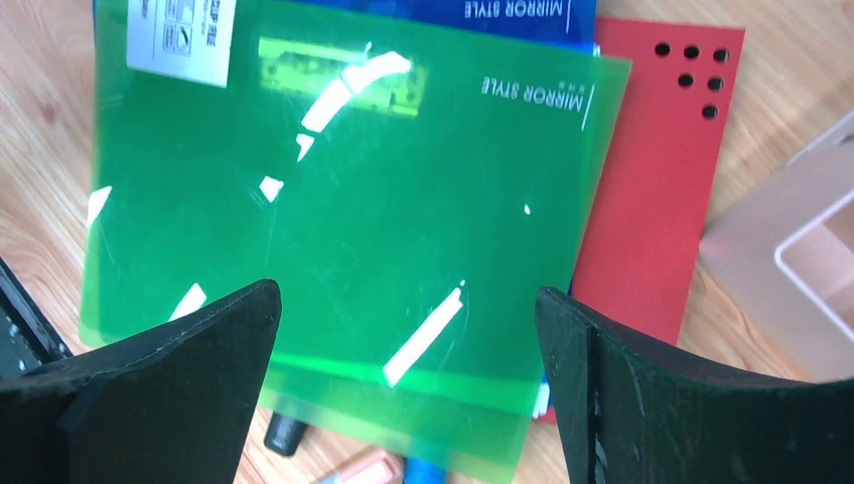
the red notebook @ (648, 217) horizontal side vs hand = right
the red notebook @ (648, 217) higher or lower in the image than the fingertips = higher
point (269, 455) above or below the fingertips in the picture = below
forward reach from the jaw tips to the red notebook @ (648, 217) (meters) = 0.08
